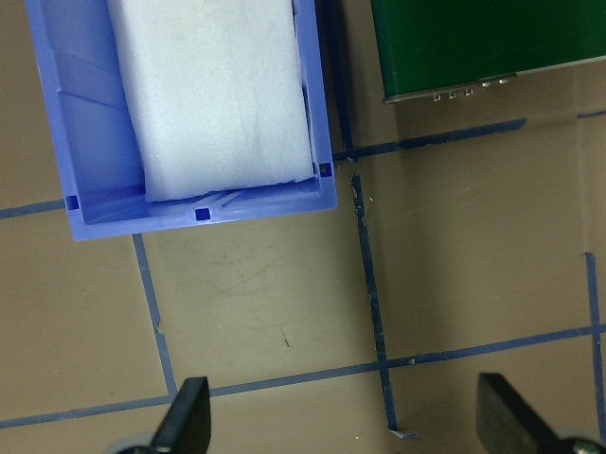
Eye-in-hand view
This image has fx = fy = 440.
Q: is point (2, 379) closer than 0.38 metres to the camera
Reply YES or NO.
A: NO
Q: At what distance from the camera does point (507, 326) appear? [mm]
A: Maybe 487 millimetres.
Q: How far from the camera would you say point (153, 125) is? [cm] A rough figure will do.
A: Its depth is about 42 centimetres.
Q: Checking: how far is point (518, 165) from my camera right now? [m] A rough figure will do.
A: Roughly 0.46 metres.
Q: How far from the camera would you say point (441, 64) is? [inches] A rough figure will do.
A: 15 inches or so.
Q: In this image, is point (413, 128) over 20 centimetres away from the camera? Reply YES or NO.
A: YES
